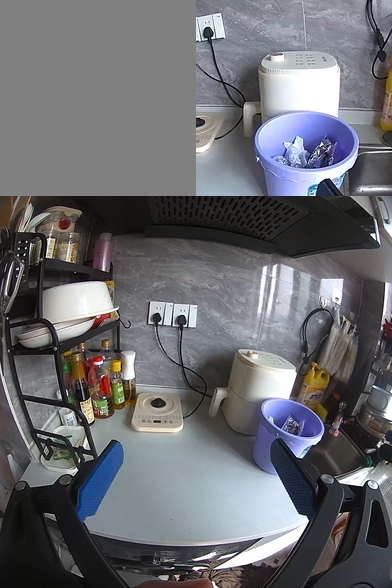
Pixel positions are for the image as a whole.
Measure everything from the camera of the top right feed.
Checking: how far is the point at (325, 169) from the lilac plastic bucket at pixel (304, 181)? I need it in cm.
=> 3.7 centimetres
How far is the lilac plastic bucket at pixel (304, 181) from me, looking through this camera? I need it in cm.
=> 31.7 centimetres
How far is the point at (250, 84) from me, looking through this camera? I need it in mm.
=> 740 millimetres
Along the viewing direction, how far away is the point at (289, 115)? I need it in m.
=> 0.473 metres
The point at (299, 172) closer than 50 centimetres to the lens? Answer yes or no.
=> yes
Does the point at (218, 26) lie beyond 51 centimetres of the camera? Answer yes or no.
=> yes
